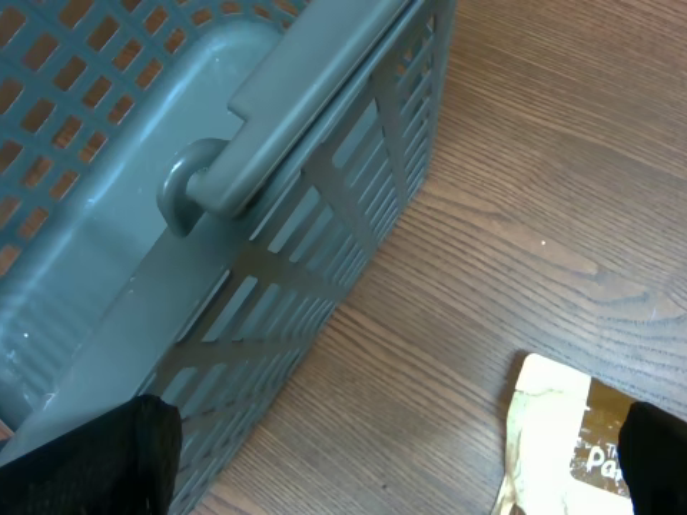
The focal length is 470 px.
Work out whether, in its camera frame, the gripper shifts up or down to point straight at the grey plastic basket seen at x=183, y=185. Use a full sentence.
Pointing the TCP at the grey plastic basket means moving it in the image up.
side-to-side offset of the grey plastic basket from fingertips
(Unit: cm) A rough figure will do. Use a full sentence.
I need to move sideways to line up with the grey plastic basket, and the move is 4 cm left.
